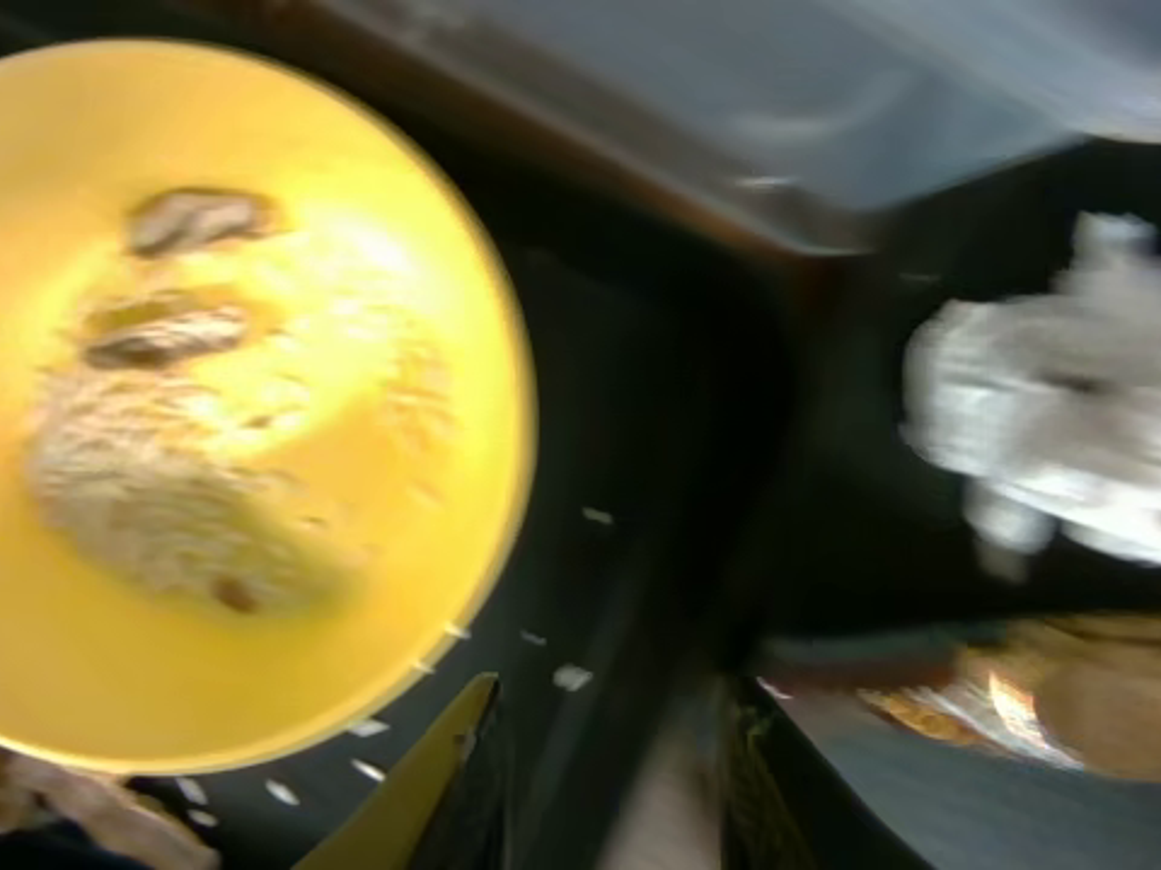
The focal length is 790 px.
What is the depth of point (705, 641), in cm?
18.8
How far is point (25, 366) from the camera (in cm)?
15.7
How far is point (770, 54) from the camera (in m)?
0.18
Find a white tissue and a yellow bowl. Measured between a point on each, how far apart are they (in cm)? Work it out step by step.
White tissue: at (1138, 399), depth ≈ 15.3 cm
Yellow bowl: at (112, 677), depth ≈ 15.1 cm
Offset across the image ≈ 20.7 cm
Depth offset = 15.3 - 15.1 = 0.2 cm
Straight-line distance = √(offset across the image² + depth offset²) = √(20.7² + 0.2²) = 20.7 cm
